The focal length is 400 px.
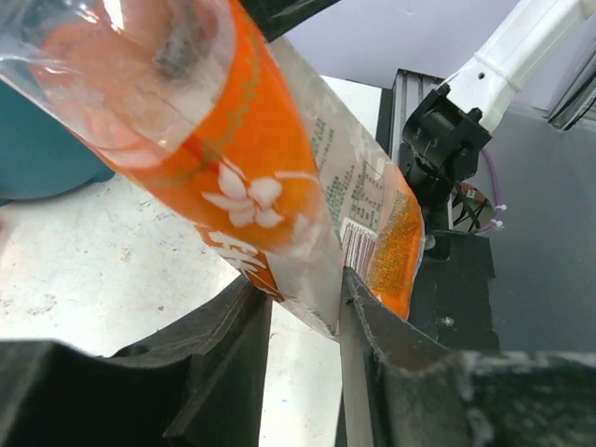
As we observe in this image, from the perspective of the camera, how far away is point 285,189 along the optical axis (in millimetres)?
92

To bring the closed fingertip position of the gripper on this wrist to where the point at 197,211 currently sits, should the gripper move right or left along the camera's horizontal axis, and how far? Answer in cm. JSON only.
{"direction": "left", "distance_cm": 2.2}

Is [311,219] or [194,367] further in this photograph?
[311,219]

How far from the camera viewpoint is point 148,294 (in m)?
0.42

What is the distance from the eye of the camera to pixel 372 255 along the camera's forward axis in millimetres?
175

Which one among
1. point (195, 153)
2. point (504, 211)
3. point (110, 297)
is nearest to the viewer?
point (195, 153)

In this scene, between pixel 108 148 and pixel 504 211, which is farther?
pixel 504 211

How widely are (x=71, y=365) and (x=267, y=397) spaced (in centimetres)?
36.6

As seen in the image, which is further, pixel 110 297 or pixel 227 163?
pixel 110 297

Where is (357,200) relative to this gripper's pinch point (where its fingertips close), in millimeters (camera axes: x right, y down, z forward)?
(23, -28, 14)

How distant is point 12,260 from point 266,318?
41.9cm

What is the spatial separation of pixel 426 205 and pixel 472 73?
166 millimetres

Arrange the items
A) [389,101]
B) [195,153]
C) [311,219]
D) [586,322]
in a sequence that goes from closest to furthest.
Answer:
[195,153] → [311,219] → [586,322] → [389,101]

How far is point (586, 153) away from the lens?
25.70 inches

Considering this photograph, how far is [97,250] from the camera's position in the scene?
0.45 metres

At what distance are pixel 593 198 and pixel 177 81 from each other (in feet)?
2.27

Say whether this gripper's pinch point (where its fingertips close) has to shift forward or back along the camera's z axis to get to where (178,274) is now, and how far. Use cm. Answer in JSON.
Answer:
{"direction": "forward", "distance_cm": 29.0}

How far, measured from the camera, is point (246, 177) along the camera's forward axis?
83mm

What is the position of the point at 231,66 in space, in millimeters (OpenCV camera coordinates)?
(-12, -30, 77)

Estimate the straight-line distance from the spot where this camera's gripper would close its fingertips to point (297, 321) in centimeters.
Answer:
28.2

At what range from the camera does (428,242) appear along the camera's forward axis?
489mm

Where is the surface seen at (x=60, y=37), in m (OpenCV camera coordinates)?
(-0.038, -0.030, 0.066)

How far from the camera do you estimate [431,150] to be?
0.43 metres

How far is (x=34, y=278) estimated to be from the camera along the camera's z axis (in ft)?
1.38

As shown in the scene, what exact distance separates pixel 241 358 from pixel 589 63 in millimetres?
759

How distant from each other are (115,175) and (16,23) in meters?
0.49

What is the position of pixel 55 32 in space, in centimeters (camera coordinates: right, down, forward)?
(-3.9, -3.1, 6.6)
